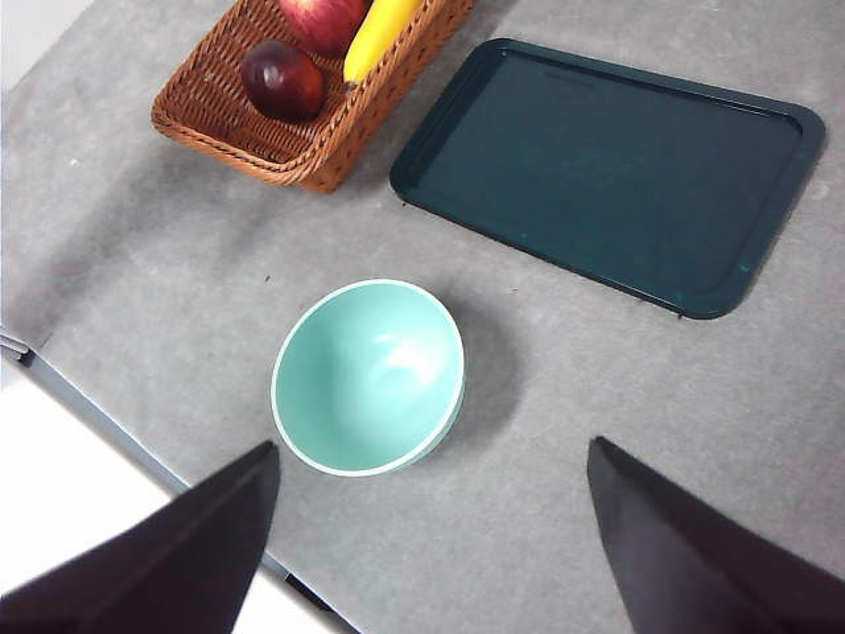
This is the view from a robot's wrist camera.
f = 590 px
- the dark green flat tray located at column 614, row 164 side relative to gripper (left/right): right
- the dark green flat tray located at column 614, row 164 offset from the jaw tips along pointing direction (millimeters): 318
